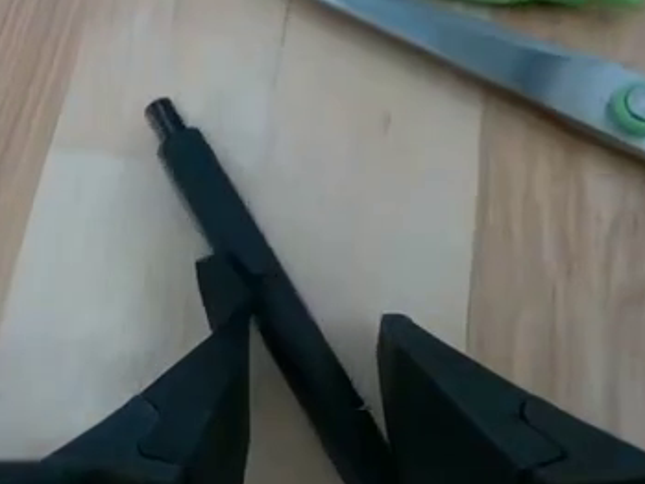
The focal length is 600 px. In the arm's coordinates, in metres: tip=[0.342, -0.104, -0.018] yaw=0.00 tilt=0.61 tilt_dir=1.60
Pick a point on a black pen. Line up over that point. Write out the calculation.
Black pen: at (254, 285)
Spot straight below the gripper: (322, 350)
Error right in the image ≈ -0.012 m
Error up in the image ≈ 0.010 m
Image right, in the arm's axes = (cos(yaw), sin(yaw)) = (cos(0.00), sin(0.00)) = (1.000, 0.000)
Image up, in the arm's axes = (-sin(yaw), cos(yaw)) = (0.000, 1.000)
Move = error right × image right + error up × image up = -0.012 × (1.000, 0.000) + 0.010 × (0.000, 1.000) = (-0.012, 0.010) m
Target = tip + move = (0.342, -0.104) + (-0.012, 0.010) = (0.330, -0.094) m
Length of the move = √((-0.012)² + 0.010²) = 0.016 m
Lined up to begin with (within 0.02 m)? 0.016 < 0.02, so yes
